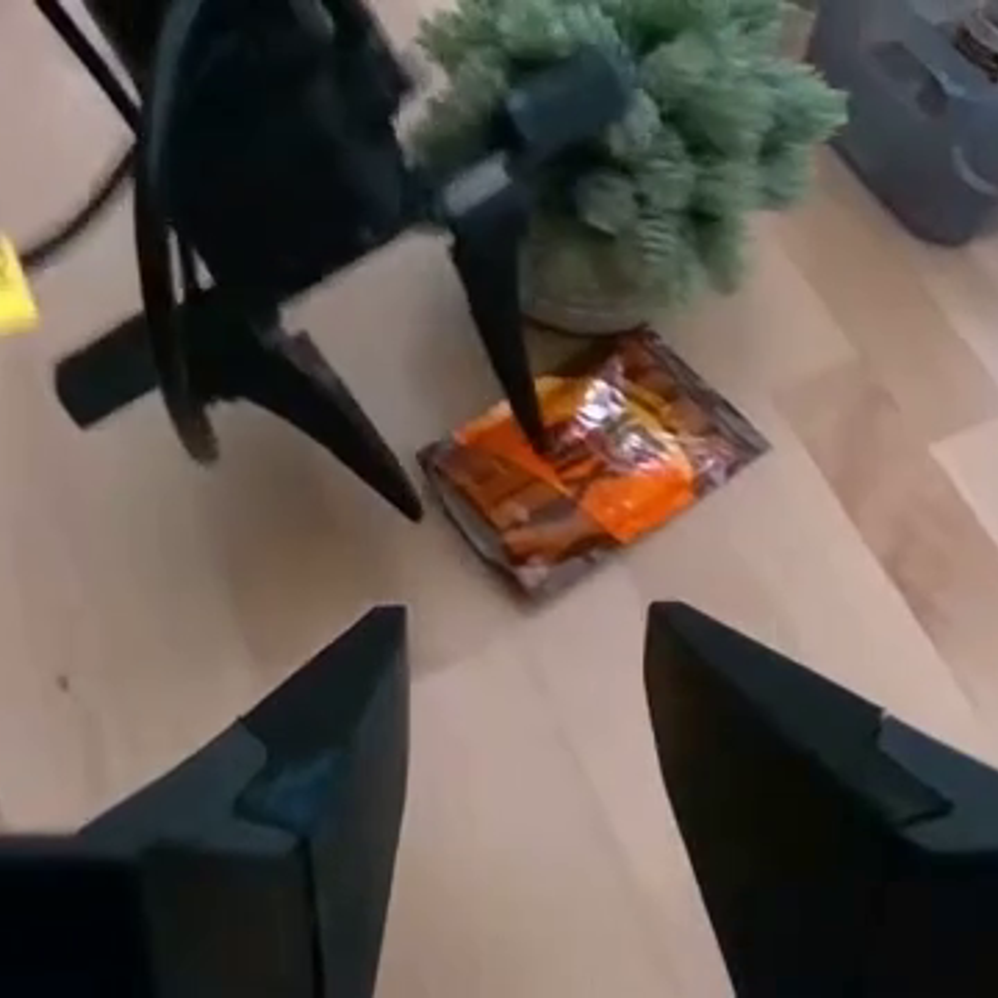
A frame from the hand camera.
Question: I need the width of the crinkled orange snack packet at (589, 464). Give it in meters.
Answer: 0.076 m

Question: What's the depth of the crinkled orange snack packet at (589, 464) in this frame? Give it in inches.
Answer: 13.5 in

